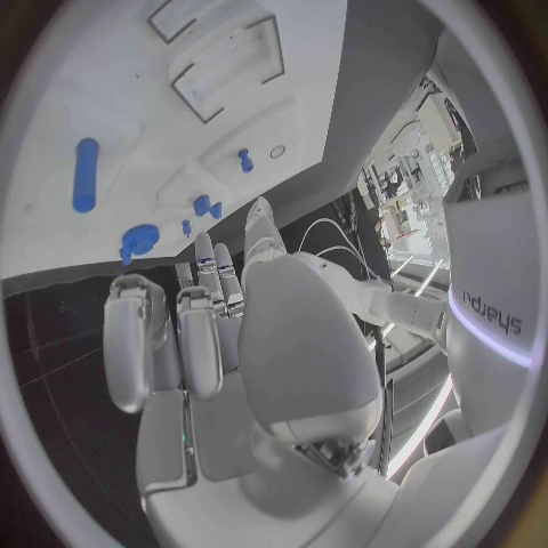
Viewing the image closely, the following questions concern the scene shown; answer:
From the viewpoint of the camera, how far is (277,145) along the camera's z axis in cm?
17.3

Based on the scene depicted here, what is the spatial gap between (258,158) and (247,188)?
7.1 cm

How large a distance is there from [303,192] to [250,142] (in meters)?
0.289

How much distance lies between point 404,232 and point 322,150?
4048 mm

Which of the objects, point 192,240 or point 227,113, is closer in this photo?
point 227,113

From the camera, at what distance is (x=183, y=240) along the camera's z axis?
31.3 centimetres

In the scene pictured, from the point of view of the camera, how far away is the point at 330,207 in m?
0.772

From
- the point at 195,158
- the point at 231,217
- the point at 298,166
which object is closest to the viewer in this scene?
the point at 195,158

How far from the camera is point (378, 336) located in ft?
1.797

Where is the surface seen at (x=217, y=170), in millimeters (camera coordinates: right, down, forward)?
(-63, -101, 167)

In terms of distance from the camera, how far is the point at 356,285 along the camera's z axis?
1.301ft

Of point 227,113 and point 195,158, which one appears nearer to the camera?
point 227,113

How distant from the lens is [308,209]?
0.620 metres

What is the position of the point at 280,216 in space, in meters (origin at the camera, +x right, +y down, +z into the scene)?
(0.040, -0.161, 0.529)

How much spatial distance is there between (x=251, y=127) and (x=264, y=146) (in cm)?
3.7

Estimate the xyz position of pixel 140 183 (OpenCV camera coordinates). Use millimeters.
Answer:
(-133, -75, 117)

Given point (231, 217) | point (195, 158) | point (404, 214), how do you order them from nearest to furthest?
point (195, 158), point (231, 217), point (404, 214)

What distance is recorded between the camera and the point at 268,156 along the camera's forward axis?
18.7cm

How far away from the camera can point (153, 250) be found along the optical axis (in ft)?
0.884

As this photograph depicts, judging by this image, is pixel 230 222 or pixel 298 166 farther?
pixel 230 222

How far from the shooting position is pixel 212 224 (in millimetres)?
316

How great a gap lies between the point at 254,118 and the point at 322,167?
0.233 metres

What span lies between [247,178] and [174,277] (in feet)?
2.705
